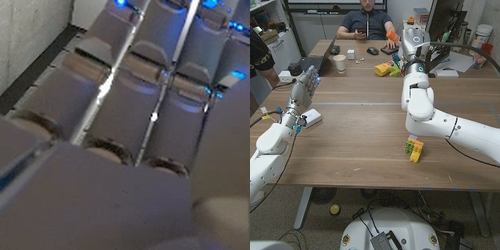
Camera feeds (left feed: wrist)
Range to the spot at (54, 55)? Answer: 2.26 meters
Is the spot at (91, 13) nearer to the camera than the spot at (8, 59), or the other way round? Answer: the spot at (8, 59)
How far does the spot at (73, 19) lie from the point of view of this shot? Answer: 2.51 meters
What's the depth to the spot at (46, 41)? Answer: 2.23 meters
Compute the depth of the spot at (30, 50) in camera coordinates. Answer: 2.07 meters
